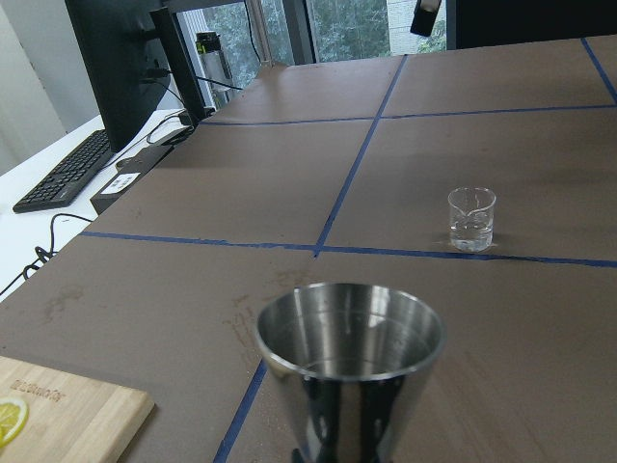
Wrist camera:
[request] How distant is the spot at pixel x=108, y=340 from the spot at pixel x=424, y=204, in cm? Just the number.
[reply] 42.0
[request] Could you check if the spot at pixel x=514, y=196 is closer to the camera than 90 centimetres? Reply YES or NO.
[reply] YES
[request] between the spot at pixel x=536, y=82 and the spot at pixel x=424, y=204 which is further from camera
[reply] spot at pixel x=536, y=82
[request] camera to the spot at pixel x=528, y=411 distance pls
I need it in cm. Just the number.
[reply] 34.4
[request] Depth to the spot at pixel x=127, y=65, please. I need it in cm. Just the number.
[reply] 91.3
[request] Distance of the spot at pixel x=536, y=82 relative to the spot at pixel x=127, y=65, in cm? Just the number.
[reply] 80.7
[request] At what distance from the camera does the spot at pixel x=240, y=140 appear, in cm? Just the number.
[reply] 88.8
